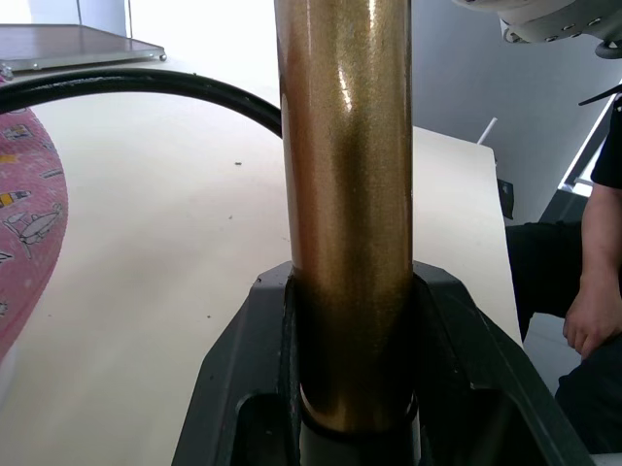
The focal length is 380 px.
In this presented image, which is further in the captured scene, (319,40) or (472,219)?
(472,219)

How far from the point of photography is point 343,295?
0.241ft

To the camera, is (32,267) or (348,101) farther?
(32,267)

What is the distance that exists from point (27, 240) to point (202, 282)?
11.2cm

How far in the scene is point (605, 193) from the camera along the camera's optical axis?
759 mm

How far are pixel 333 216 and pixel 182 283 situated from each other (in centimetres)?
16.3

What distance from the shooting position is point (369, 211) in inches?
2.79

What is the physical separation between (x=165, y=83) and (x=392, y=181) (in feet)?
0.207

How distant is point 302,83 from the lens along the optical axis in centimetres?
7.1

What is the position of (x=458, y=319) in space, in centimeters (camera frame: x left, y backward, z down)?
(-2.4, -6.6, 1.4)

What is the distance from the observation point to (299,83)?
71 mm

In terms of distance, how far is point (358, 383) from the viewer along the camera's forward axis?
7.7 cm

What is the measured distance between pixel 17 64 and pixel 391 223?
549mm

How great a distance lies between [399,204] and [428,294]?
0.059 feet

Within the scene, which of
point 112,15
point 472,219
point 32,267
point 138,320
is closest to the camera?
point 32,267

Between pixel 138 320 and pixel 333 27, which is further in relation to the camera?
pixel 138 320

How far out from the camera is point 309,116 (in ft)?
0.232

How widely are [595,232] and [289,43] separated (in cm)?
88.5

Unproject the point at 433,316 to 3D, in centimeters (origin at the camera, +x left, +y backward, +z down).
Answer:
(-2.1, -6.8, 1.4)

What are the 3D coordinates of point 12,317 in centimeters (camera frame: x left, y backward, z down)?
(8.1, -10.1, 2.2)

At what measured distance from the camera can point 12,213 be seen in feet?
0.363

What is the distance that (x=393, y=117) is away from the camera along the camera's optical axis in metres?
0.070

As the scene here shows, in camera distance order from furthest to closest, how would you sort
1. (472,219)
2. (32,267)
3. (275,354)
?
(472,219) → (32,267) → (275,354)
